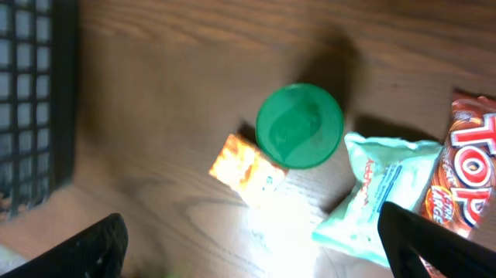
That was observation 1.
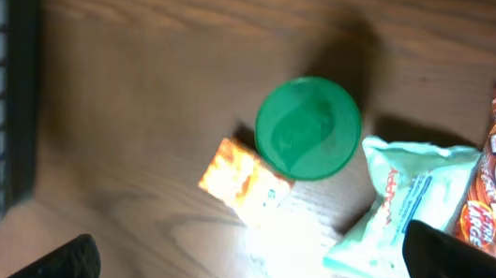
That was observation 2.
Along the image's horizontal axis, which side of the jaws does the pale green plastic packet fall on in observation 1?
right
